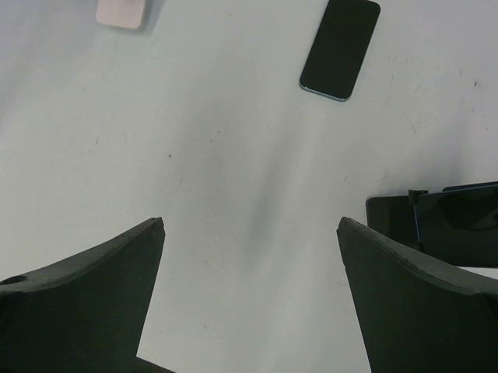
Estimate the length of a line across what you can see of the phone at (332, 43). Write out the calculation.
Actual span ≈ 7.0 cm
Edge pixels: (315, 37), (365, 55)
Span in the image = √((365 - 315)² + (55 - 37)²) = 53 px
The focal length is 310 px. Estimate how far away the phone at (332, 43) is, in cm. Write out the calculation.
Depth = focal length × actual span / span in the image = 310 × 7.0 / 53 = 40.9 cm
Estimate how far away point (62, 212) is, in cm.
40.0
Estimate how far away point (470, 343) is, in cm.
6.2
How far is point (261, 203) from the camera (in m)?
0.384
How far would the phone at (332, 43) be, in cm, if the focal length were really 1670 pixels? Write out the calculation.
Depth = focal length × actual span / span in the image = 1670 × 7.0 / 53 = 220.6 cm
